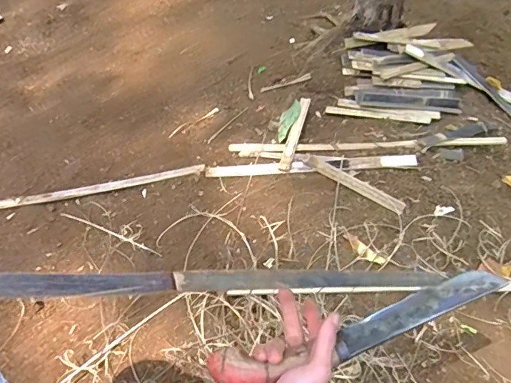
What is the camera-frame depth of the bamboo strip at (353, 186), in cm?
100.0
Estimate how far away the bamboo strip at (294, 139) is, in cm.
109.2
